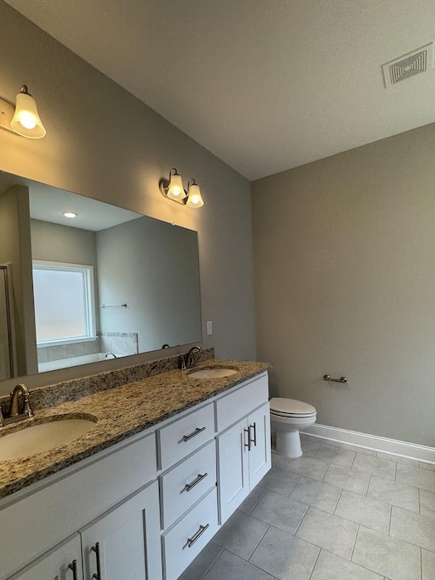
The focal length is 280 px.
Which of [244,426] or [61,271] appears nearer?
[61,271]

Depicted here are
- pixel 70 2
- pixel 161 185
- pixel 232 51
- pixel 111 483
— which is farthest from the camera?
pixel 161 185

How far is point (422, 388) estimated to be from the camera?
7.05 feet

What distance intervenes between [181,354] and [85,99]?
1.56 m

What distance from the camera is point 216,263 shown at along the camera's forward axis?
2.38 meters

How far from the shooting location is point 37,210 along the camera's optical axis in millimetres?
1267

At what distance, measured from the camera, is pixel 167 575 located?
3.33ft

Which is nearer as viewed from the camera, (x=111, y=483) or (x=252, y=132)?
(x=111, y=483)

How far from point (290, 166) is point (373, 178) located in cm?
72

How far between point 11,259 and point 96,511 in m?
1.02

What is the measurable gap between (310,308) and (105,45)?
230 cm

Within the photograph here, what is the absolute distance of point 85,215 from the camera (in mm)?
1454

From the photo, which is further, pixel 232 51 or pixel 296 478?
pixel 296 478

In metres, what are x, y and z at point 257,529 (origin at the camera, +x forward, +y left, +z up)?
(1.47, -0.23, -1.38)

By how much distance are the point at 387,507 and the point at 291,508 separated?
590mm

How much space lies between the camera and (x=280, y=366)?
275cm

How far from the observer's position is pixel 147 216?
70.6 inches

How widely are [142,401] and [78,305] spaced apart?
23.3 inches

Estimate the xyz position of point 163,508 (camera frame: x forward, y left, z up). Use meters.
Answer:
(1.03, 0.22, -0.88)

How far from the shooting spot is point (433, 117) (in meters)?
2.15

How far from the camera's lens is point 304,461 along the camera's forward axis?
85.0 inches

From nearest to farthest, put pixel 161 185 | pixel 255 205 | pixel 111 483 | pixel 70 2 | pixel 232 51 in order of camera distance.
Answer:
pixel 111 483 < pixel 70 2 < pixel 232 51 < pixel 161 185 < pixel 255 205

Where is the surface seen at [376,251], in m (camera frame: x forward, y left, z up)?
(2.36, -1.30, 0.30)
